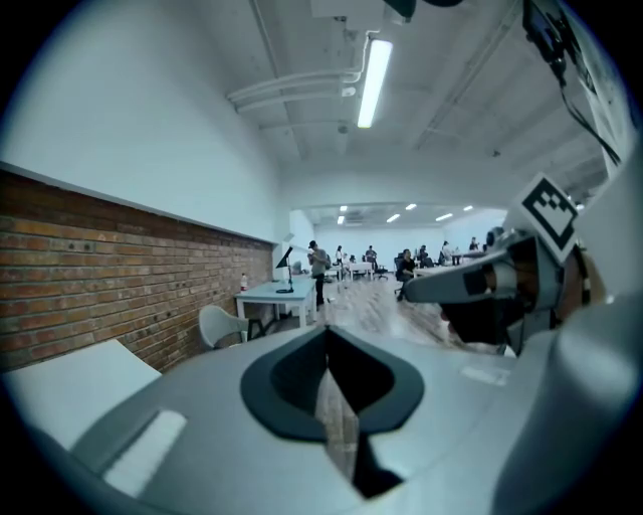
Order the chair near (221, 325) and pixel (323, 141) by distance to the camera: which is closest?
chair near (221, 325)
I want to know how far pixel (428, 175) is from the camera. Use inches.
105.3
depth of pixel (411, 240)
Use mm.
5363
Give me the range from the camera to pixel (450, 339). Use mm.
1447
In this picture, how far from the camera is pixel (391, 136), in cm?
238.6
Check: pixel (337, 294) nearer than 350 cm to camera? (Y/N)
N
